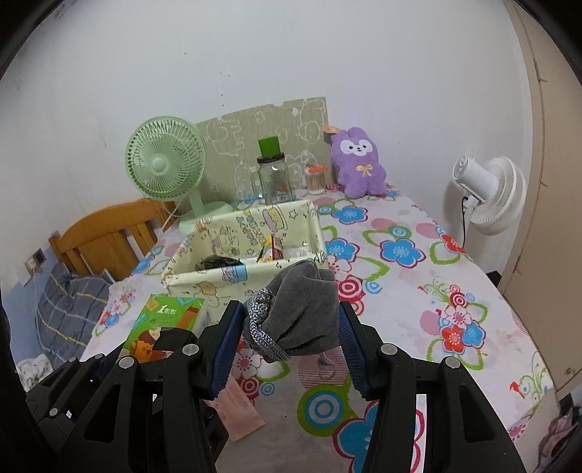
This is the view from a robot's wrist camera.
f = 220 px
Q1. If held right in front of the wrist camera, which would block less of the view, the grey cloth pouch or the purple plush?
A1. the grey cloth pouch

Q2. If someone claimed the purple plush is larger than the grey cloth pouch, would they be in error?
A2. no

